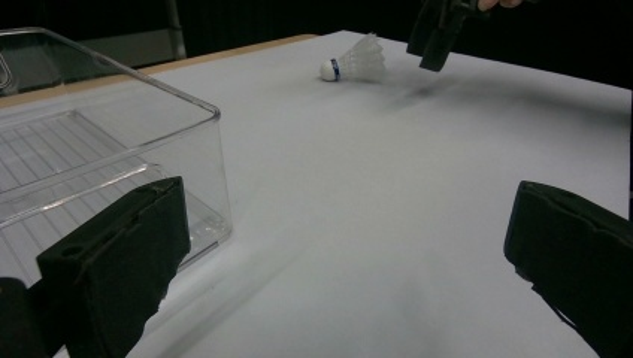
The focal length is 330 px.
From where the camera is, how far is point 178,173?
0.477ft

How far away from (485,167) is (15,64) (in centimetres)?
41.3

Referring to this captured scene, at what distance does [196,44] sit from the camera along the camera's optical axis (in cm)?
177.4

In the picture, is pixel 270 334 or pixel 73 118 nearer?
pixel 270 334

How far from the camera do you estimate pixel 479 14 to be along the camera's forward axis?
32.3 cm

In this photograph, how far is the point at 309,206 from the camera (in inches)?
8.69

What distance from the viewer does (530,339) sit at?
0.497ft

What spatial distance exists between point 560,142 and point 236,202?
316mm

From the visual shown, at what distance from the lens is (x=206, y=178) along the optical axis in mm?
160

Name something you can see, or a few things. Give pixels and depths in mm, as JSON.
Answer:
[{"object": "shuttlecock", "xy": [356, 63], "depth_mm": 439}]

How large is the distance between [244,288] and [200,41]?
1.88 m

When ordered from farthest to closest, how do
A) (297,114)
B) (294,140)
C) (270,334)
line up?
(297,114), (294,140), (270,334)

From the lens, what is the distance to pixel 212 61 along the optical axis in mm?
480

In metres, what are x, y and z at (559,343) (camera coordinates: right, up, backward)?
(0.113, -0.077, -0.150)

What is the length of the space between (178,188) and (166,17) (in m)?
1.92

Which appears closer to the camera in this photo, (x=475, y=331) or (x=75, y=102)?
(x=475, y=331)

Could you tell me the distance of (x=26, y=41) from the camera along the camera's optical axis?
0.899 ft

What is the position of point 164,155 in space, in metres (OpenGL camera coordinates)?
(-0.063, 0.010, -0.135)
